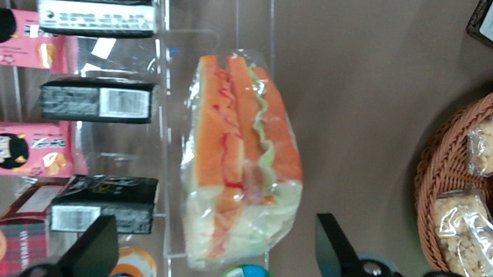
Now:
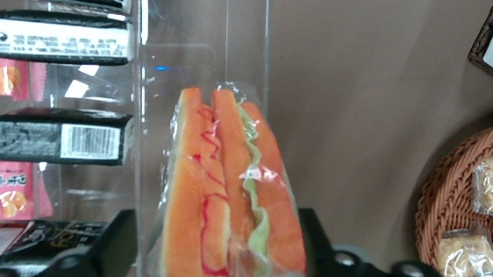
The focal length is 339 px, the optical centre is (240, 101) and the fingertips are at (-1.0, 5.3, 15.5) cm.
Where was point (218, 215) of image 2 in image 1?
[234, 146]
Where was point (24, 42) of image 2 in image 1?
[67, 19]
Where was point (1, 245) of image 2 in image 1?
[47, 197]
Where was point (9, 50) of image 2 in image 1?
[55, 26]
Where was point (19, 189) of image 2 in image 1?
[60, 151]
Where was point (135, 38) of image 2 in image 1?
[159, 14]
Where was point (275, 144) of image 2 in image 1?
[280, 99]
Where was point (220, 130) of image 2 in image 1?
[234, 87]
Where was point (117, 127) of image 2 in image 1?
[146, 90]
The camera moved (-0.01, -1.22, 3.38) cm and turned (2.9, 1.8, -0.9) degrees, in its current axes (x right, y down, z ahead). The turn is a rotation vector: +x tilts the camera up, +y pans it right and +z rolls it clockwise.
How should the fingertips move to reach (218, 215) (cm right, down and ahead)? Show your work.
In image 1: (234, 146)
Lens distortion: small
Corrected for the turn = (234, 146) rotated by (-2.9, -1.8, 0.9) degrees = (222, 163)
Parallax in y = 163 − 215 = -52 px
Pixels from centre = 163 − 101 = 62 px
Depth = (focal length × move down − pixels from centre × move ahead) ÷ parallax = (339 × (-1.22) − 62 × 3.38) ÷ (-52) = (-413.58 − 209.56) ÷ (-52) = -623.14 ÷ (-52) = 12.0 cm
Right of the camera = (x − centre x) × depth ÷ focal length = (218 − 240) × 12.0 ÷ 339 = -0.8 cm
Down from the camera = (y − centre y) × depth ÷ focal length = (215 − 101) × 12.0 ÷ 339 = 4.0 cm
From the fingertips = (right, down, depth) − fingertips = (-0.8, 4.0, 12.0) − (-1.0, 5.3, 15.5) = (0.2, -1.3, -3.5) cm
Would closing now pinch that exact spot? maybe
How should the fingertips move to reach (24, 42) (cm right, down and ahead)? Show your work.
In image 1: (67, 19)
Lens distortion: small
Corrected for the turn = (67, 19) rotated by (-2.9, -1.8, 0.9) degrees = (57, 33)
Parallax in x = 57 − 24 = 33 px
Pixels from centre = 57 − 240 = -183 px
Depth = (focal length × move right − pixels from centre × move ahead) ÷ parallax = (339 × (-0.01) − (-183) × 3.38) ÷ 33 = (-3.39 − (-618.54)) ÷ 33 = 615.15 ÷ 33 = 18.6 cm
Right of the camera ≈ -12.0 cm
Down from the camera ≈ -3.3 cm
From the fingertips = (right, down, depth) − fingertips = (-12.0, -3.3, 18.6) − (-1.0, 5.3, 15.5) = (-11.0, -8.6, 3.1) cm
Would closing now pinch that exact spot? no
